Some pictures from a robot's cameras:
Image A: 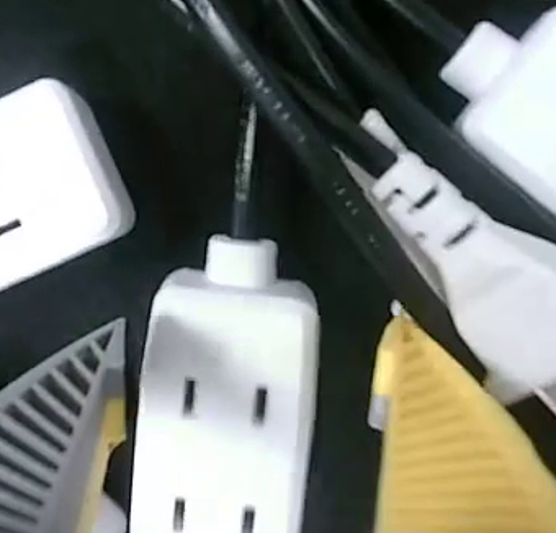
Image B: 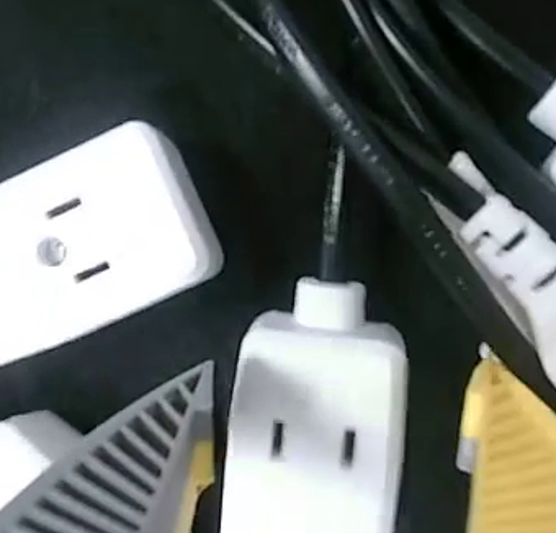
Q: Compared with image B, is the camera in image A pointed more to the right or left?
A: right
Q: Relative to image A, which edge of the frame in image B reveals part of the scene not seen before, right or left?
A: left
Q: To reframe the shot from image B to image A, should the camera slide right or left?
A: right
